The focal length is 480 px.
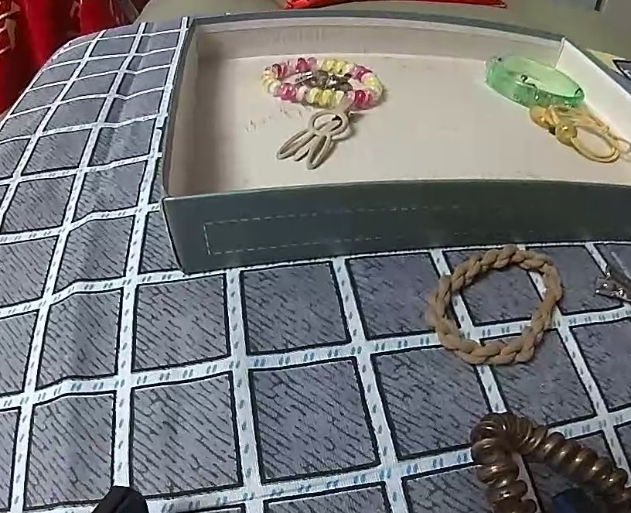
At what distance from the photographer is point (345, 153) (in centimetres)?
22.5

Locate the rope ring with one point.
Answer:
(492,304)

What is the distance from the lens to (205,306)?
0.531ft

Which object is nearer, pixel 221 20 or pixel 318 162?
pixel 318 162

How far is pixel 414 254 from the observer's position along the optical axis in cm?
18.3

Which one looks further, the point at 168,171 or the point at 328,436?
the point at 168,171

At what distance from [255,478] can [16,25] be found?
0.844m

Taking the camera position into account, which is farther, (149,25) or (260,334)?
(149,25)

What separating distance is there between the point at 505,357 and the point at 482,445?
1.56 inches

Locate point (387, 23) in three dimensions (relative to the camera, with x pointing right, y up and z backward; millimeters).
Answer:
(48, 171, -315)

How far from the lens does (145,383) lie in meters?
0.142

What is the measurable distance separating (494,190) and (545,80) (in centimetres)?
22.0

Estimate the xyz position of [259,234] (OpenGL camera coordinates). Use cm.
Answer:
(-1.9, 0.8, -16.6)

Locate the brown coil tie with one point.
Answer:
(542,482)

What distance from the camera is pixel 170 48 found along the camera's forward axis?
0.347 m

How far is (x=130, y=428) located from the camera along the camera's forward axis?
0.430 feet

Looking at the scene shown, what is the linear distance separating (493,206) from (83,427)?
0.532ft

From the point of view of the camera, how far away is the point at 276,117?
248 mm

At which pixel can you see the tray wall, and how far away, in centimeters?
(441, 230), 17.8 centimeters

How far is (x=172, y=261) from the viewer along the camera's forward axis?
0.179 m
